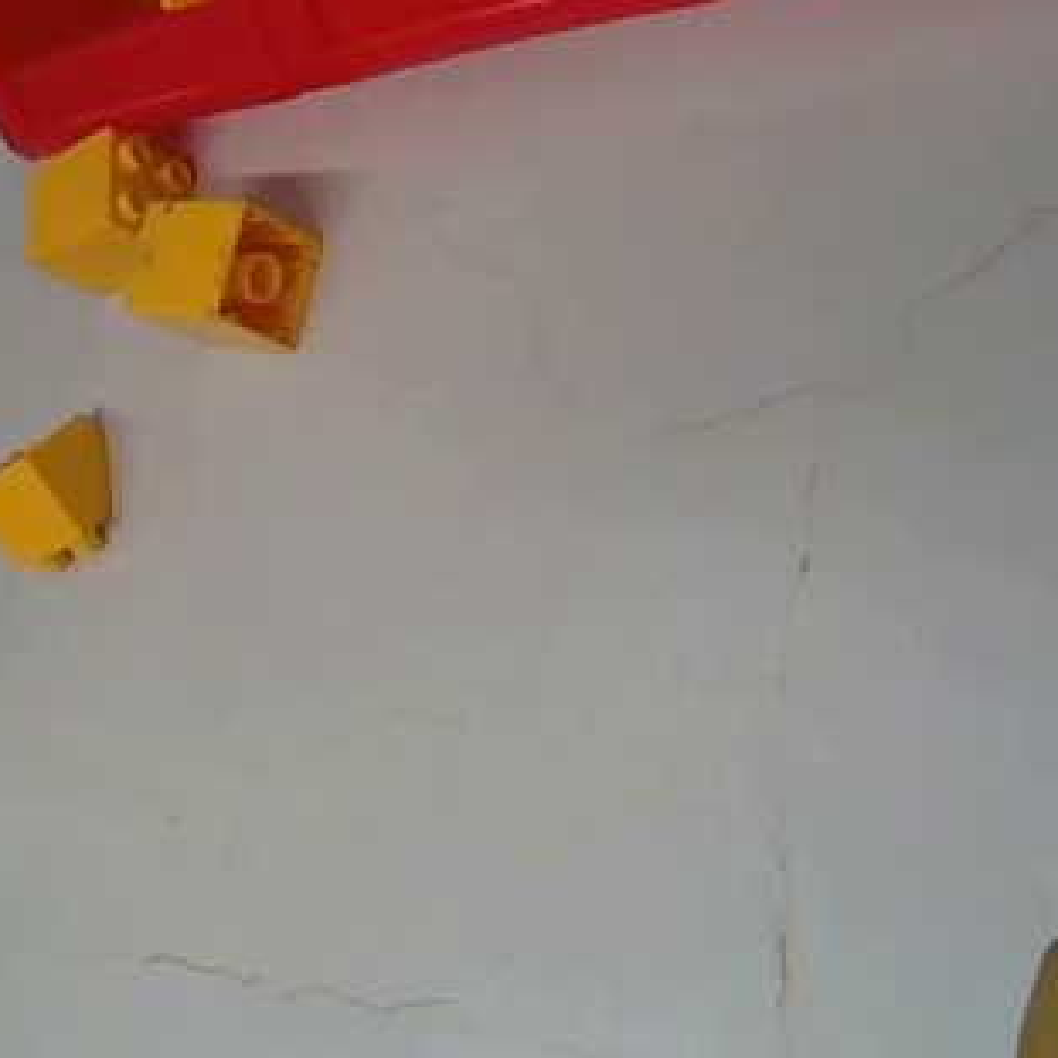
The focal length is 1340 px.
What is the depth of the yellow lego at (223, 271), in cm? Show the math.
Real span: about 4.7 cm
Edges: (140, 251), (312, 294)
Span in the image = sqrt((312 - 140)^2 + (294 - 251)^2) = 177 px
Depth = focal length * real span / span in the image = 1340 * 4.7 / 177 = 35.6 cm
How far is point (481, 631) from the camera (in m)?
0.304
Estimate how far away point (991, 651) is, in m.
0.235
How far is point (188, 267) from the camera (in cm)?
34.8
